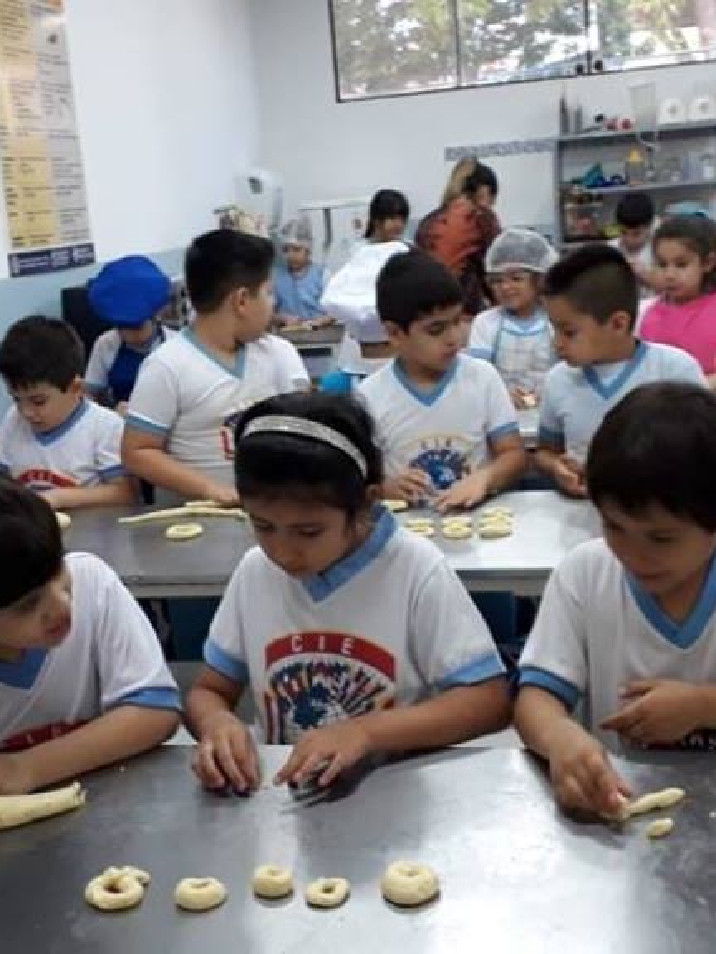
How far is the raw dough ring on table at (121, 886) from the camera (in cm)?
114.9
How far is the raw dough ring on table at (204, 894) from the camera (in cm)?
112.3
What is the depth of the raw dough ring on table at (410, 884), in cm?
109.2
